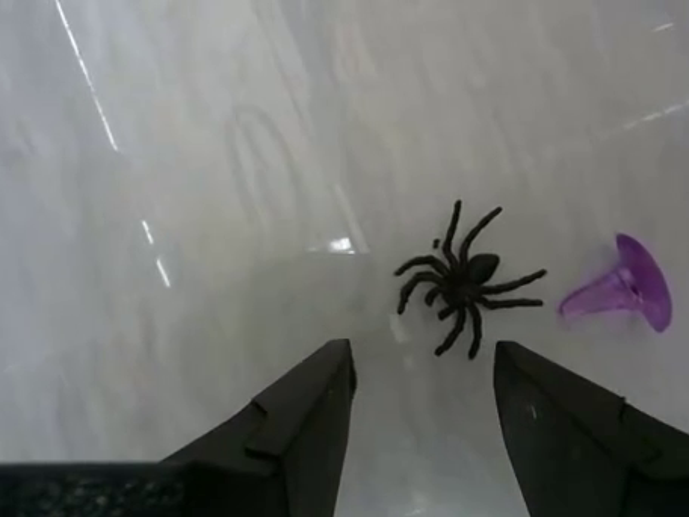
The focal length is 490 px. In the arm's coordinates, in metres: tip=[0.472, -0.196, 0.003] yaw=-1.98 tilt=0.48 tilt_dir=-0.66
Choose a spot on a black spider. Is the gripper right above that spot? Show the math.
Black spider: at (466, 283)
Where the gripper would land: (424, 362)
Error right in the picture: about 0.009 m
Error up in the picture: about 0.018 m
Picture right, in the arm's axes = (cos(yaw), sin(yaw)) = (cos(-1.98), sin(-1.98)) = (-0.398, -0.917)
Picture up, in the arm's axes = (-sin(yaw), cos(yaw)) = (0.917, -0.398)
Move = error right * picture right + error up * picture up = 0.009 * (-0.398, -0.917) + 0.018 * (0.917, -0.398) = (0.013, -0.015) m
Goal = tip + move = (0.472, -0.196) + (0.013, -0.015) = (0.485, -0.211) m
Distance to move = sqrt(0.013^2 + (-0.015)^2) = 0.01985 m
Lined up (within 0.02 m)? 0.01985 < 0.02, so yes
